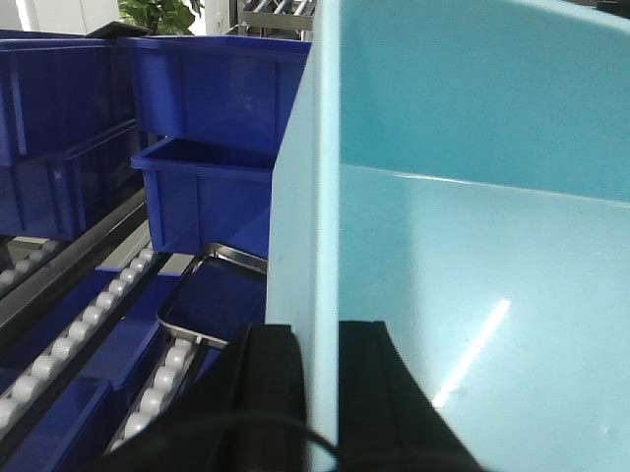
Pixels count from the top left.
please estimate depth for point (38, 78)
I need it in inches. 27.8 in
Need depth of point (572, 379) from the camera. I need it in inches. 8.5 in
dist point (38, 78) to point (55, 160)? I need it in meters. 0.126 m
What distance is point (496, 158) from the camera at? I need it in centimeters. 23.7 cm
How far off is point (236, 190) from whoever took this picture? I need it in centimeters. 77.1 cm
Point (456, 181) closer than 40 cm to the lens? yep
